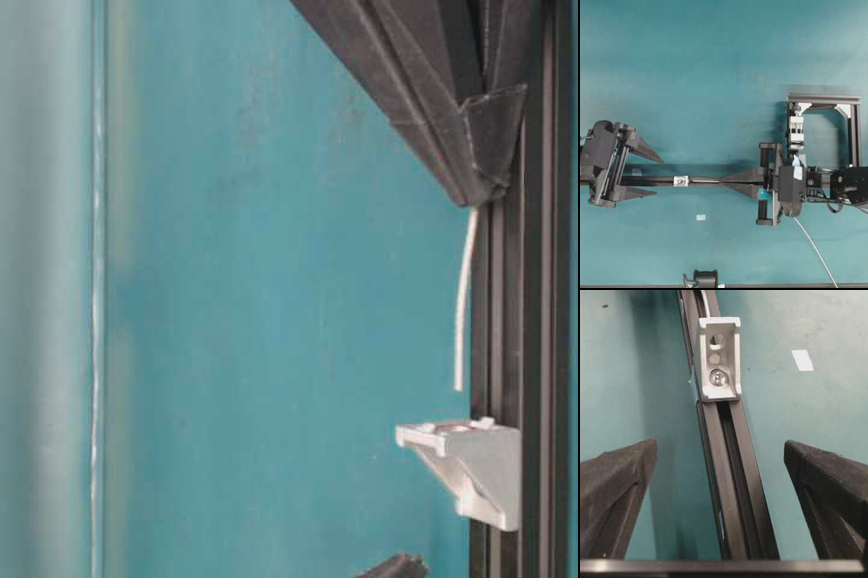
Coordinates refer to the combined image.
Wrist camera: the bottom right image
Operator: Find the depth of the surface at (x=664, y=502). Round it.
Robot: From where the picture was taken, the surface at (x=664, y=502) is about 19 cm away.
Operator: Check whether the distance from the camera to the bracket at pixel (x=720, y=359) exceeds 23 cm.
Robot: Nope
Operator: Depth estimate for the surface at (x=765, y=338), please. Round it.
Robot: The camera sees the surface at (x=765, y=338) at a depth of 26 cm.
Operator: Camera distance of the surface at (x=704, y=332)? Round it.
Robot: The depth at the surface at (x=704, y=332) is 17 cm.
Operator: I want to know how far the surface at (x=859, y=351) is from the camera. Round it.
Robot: From where the picture was taken, the surface at (x=859, y=351) is about 26 cm away.
